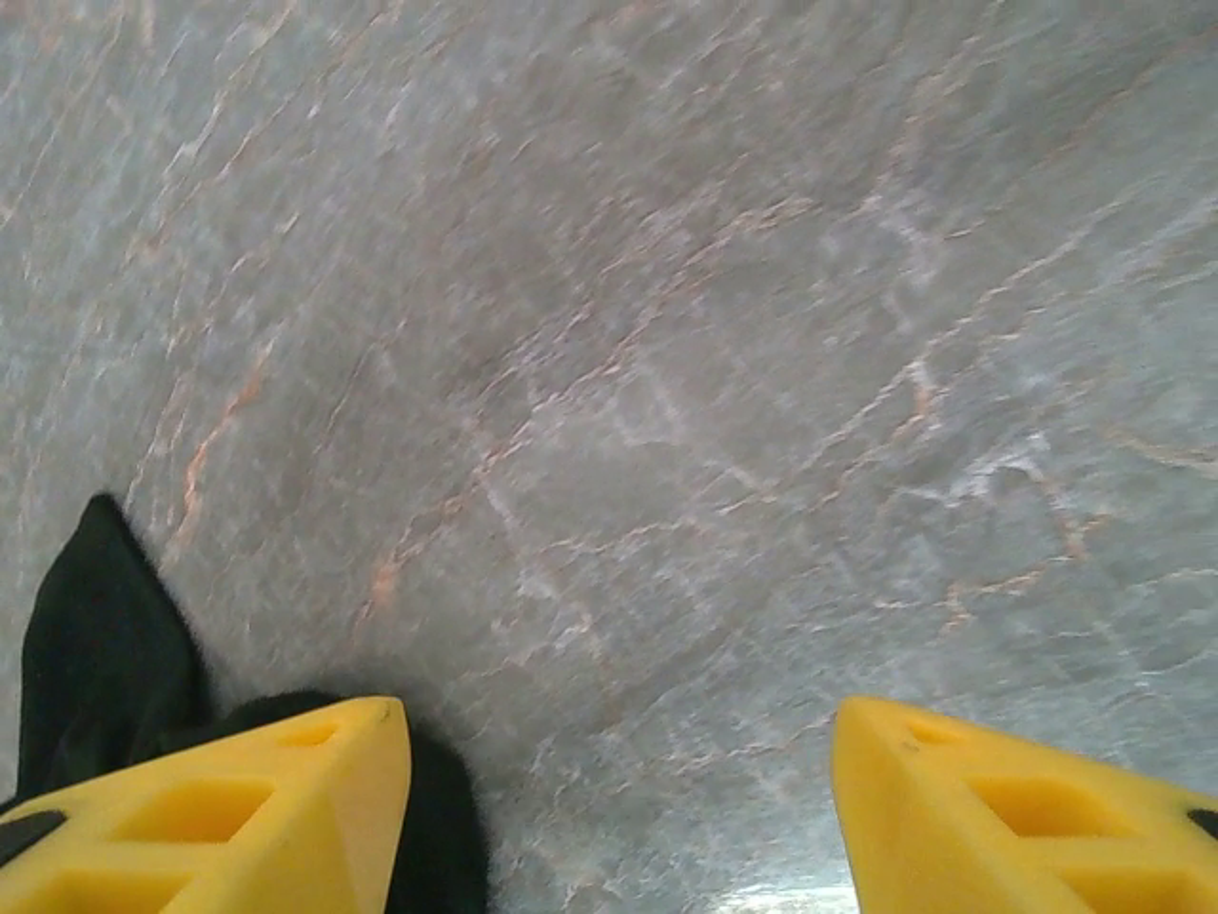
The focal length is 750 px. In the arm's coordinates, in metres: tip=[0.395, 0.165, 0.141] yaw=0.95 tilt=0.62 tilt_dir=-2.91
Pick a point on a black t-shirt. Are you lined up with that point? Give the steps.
Black t-shirt: at (96, 638)
Spot straight below the gripper: (835, 556)
Offset right in the image ~ -0.325 m
Offset up in the image ~ -0.064 m
Image right, in the arm's axes = (cos(yaw), sin(yaw)) = (cos(0.95), sin(0.95)) = (0.582, 0.813)
Image up, in the arm's axes = (-sin(yaw), cos(yaw)) = (-0.813, 0.582)
Move = offset right * image right + offset up * image up = -0.325 * (0.582, 0.813) + (-0.064) * (-0.813, 0.582) = (-0.137, -0.301) m
Target = tip + move = (0.395, 0.165) + (-0.137, -0.301) = (0.258, -0.136) m
Distance to move = sqrt((-0.137)**2 + (-0.301)**2) = 0.331 m
Lined up (within 0.02 m)? 0.331 >= 0.02, so no
